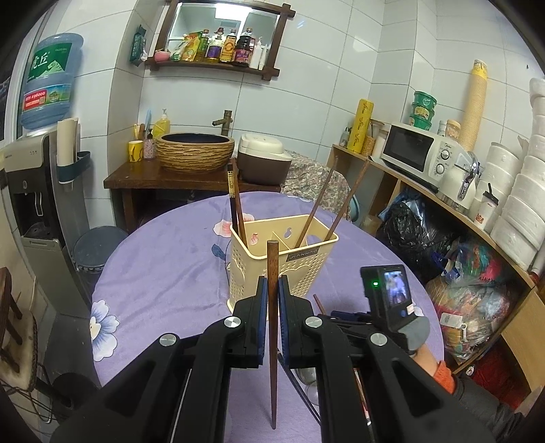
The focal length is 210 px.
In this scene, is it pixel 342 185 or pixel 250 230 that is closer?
pixel 250 230

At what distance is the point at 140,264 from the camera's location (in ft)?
1.15

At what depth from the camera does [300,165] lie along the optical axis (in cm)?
98.4

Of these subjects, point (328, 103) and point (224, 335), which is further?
point (328, 103)

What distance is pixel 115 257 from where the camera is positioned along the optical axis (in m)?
0.34

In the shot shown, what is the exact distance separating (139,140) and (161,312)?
3.505ft

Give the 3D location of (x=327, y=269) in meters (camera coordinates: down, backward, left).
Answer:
(0.095, -0.467, -0.125)

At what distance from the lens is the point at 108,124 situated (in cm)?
58.7

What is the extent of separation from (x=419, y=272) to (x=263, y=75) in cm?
128.8

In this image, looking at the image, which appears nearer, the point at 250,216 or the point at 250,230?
the point at 250,230

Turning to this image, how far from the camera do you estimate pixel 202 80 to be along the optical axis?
2.991 feet

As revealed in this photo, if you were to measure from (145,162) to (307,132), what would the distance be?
3.260 feet

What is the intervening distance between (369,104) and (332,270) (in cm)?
111.0

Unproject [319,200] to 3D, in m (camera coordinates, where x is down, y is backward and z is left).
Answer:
(-0.045, -0.328, -0.074)

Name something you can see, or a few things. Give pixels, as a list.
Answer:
- chopstick (273, 341)

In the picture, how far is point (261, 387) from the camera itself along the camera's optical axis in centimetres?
22.1

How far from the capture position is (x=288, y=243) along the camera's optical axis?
0.34 m

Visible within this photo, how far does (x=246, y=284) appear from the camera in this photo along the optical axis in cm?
25.0
